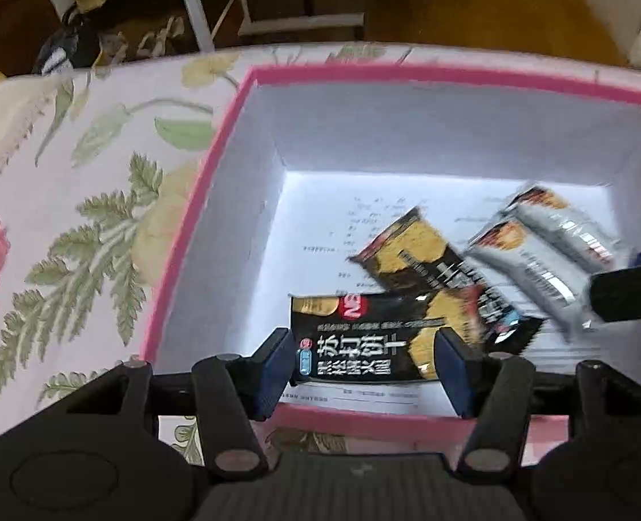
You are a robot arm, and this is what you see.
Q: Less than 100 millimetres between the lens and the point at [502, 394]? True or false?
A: true
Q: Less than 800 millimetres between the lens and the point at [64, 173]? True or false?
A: true
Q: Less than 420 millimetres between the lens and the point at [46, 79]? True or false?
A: false
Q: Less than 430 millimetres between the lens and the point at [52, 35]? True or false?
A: false
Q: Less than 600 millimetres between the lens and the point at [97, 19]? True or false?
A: false
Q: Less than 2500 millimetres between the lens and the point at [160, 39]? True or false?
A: true
